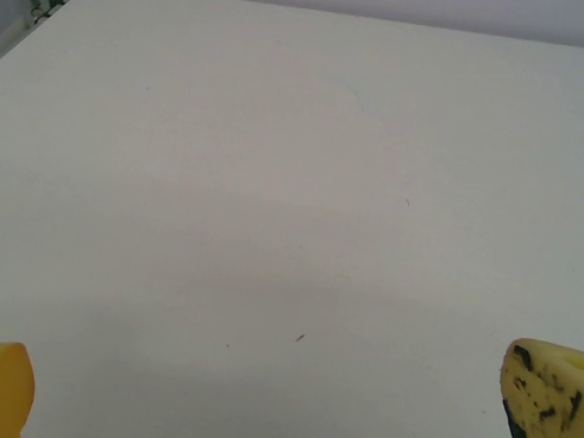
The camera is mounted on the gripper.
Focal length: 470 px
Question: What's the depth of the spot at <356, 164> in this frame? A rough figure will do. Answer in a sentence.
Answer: The distance between the lens and the spot at <356, 164> is 28 cm.

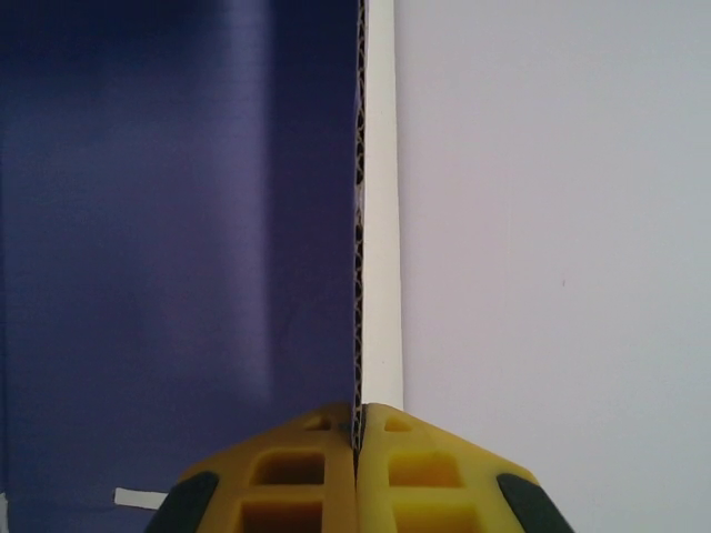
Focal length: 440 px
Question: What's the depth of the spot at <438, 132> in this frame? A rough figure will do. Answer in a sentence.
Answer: The distance between the lens and the spot at <438, 132> is 46 cm.

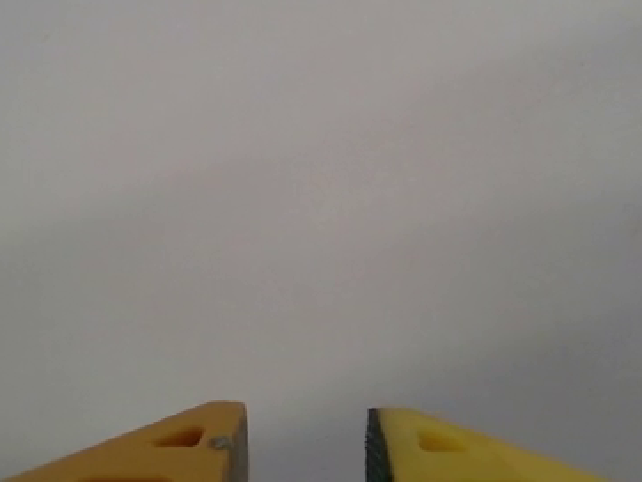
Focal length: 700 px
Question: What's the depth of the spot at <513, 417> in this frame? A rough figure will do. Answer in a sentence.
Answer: The distance between the lens and the spot at <513, 417> is 18 cm.

